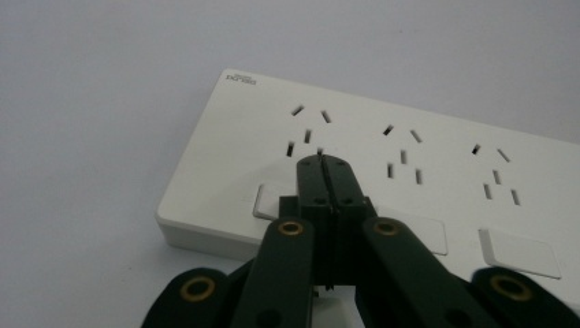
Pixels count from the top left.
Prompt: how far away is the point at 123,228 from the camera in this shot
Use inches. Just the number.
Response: 4.9

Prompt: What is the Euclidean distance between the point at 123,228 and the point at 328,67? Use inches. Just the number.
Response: 6.1

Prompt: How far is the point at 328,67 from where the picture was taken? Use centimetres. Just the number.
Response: 20.1

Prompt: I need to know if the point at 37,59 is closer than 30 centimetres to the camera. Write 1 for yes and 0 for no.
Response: 1

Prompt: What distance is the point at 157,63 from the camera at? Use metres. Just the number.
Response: 0.182

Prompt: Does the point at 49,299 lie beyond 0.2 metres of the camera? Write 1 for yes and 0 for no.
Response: 0

